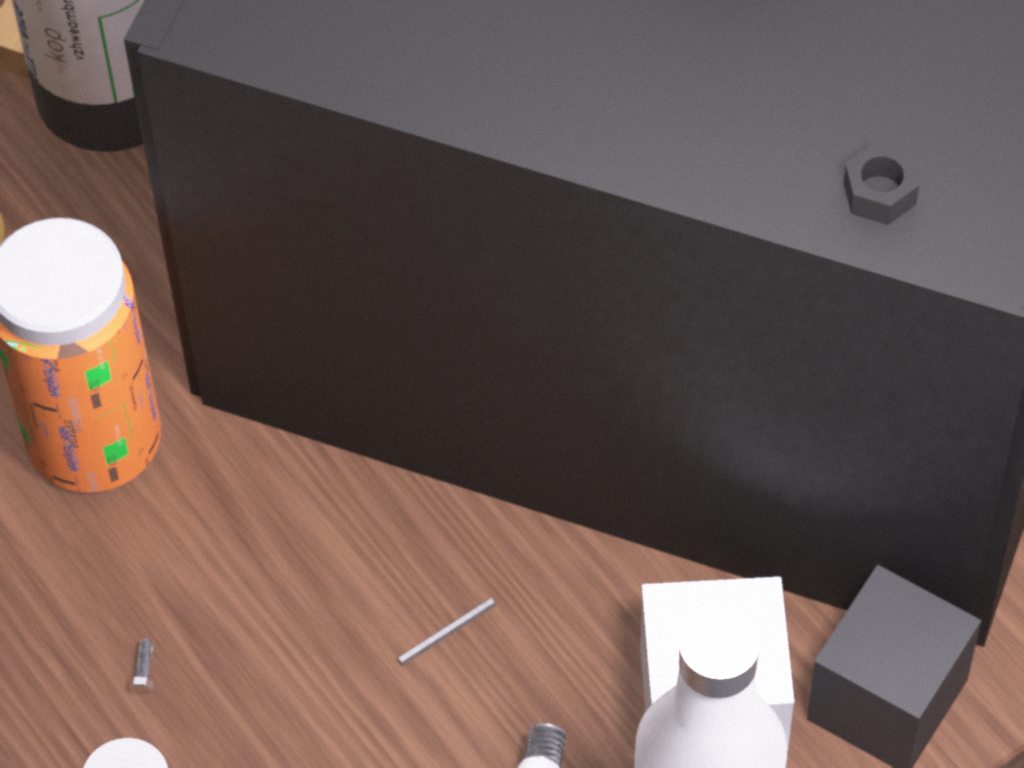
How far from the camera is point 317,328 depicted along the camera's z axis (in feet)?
4.91

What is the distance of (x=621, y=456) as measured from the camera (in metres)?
1.49

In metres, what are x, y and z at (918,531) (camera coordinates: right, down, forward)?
(0.173, 0.063, 1.454)

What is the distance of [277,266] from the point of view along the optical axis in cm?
146.4

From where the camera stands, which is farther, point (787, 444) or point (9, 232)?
point (9, 232)

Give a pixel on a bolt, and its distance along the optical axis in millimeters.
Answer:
(143, 669), 1520 millimeters

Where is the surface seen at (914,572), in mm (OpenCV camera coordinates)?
(175, 82, 1485)

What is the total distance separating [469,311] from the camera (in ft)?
4.71

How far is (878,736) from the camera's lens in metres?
1.48

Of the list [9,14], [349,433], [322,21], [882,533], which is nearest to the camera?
[322,21]

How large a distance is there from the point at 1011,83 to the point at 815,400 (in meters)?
0.15

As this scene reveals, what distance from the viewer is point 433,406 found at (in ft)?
4.98

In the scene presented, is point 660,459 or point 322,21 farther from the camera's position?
point 660,459

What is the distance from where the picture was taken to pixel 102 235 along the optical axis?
147.5 centimetres

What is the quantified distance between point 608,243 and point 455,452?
22.2cm

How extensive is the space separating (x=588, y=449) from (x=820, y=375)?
0.15 metres

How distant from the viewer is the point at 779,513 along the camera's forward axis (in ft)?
4.87

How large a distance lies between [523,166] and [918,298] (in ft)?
0.53
